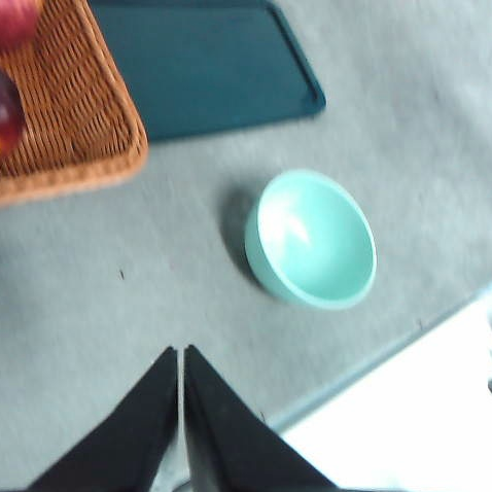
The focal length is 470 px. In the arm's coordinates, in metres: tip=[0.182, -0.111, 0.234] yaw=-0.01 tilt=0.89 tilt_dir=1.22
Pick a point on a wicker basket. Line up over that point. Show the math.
Wicker basket: at (83, 141)
Spot straight below the gripper: (55, 433)
Error right in the picture ≈ -0.008 m (as if seen from straight overhead; perspective puts the point's pixel right of the landing spot)
Error up in the picture ≈ 0.207 m
Picture right, in the arm's axes = (cos(yaw), sin(yaw)) = (cos(-0.01), sin(-0.01)) = (1.000, -0.010)
Picture up, in the arm's axes = (-sin(yaw), cos(yaw)) = (0.010, 1.000)
Move = error right × picture right + error up × picture up = -0.008 × (1.000, -0.010) + 0.207 × (0.010, 1.000) = (-0.006, 0.207) m
Target = tip + move = (0.182, -0.111) + (-0.006, 0.207) = (0.176, 0.096) m
Length of the move = √((-0.006)² + 0.207²) = 0.207 m
Lined up already (within 0.02 m)? 0.207 ≥ 0.02, so no
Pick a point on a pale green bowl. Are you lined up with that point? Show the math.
Pale green bowl: at (310, 246)
Spot straight below the gripper: (55, 433)
Error right in the picture ≈ 0.223 m
Error up in the picture ≈ 0.176 m
Picture right, in the arm's axes = (cos(yaw), sin(yaw)) = (cos(-0.01), sin(-0.01)) = (1.000, -0.010)
Picture up, in the arm's axes = (-sin(yaw), cos(yaw)) = (0.010, 1.000)
Move = error right × picture right + error up × picture up = 0.223 × (1.000, -0.010) + 0.176 × (0.010, 1.000) = (0.225, 0.174) m
Target = tip + move = (0.182, -0.111) + (0.225, 0.174) = (0.407, 0.063) m
Length of the move = √(0.225² + 0.174²) = 0.284 m
Lined up (within 0.02 m)? 0.284 ≥ 0.02, so no
